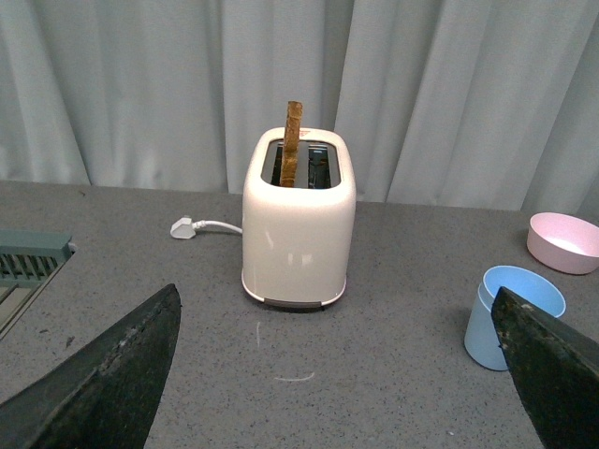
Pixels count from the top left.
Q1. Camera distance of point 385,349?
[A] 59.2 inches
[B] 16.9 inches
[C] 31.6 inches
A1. B

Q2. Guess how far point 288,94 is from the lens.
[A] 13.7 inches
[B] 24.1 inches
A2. B

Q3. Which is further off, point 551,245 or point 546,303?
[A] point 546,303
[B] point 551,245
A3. B

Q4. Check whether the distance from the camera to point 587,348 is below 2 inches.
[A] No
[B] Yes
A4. A

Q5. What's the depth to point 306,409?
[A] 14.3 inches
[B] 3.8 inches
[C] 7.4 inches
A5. A

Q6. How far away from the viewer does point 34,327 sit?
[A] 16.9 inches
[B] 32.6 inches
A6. A

